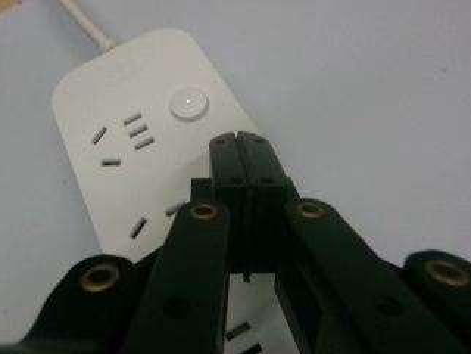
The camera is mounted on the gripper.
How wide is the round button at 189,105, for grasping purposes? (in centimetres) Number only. 1.5
